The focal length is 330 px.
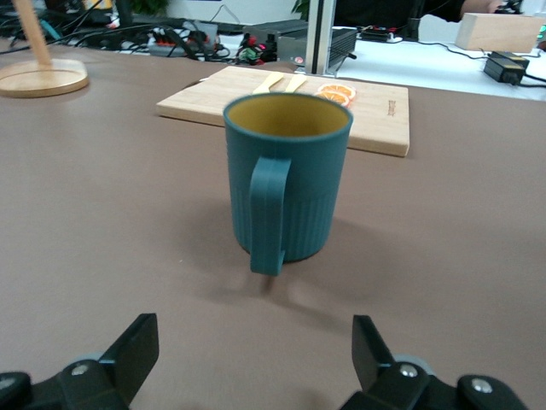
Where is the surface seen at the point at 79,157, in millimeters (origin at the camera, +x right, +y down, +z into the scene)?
(-208, -54, 348)

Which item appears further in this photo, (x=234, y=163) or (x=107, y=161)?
(x=107, y=161)

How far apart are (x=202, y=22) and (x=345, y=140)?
79.8 cm

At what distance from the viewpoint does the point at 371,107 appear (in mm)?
462

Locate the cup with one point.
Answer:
[286, 184]

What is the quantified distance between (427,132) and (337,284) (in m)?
0.308

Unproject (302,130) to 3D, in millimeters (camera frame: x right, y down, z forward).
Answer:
(20, -58, 246)

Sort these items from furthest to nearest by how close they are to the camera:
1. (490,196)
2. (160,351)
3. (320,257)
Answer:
(490,196), (320,257), (160,351)

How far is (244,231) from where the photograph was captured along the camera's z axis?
0.232 m

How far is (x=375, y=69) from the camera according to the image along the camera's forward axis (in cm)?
75.7

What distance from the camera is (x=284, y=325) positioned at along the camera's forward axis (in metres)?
0.193

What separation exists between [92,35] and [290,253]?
2.887ft

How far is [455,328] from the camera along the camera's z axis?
19.5 centimetres

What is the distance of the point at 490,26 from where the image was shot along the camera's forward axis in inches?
38.45

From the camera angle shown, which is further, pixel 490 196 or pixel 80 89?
pixel 80 89

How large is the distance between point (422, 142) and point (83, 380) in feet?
1.371

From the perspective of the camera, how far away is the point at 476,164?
1.205 ft

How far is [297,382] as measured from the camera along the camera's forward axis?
0.546ft
